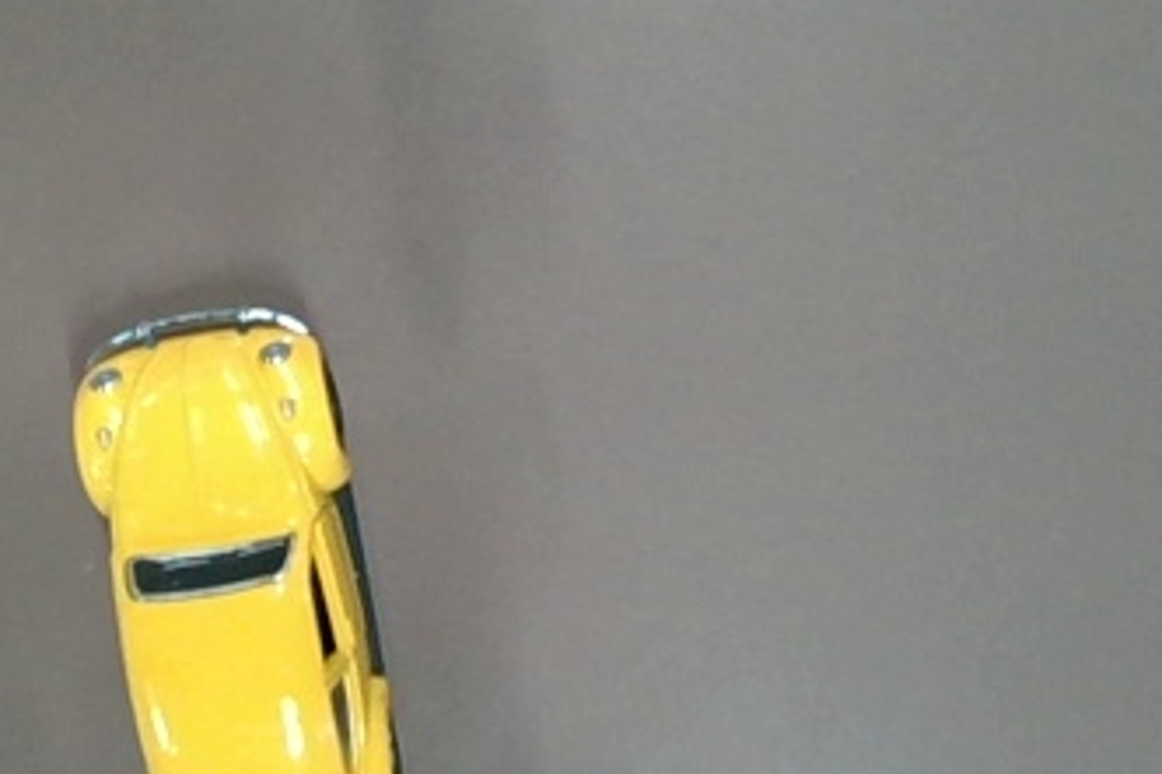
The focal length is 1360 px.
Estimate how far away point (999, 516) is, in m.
0.255
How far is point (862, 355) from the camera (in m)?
0.252
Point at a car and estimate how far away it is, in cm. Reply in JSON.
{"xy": [243, 600], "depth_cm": 22.9}
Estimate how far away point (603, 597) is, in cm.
26.0
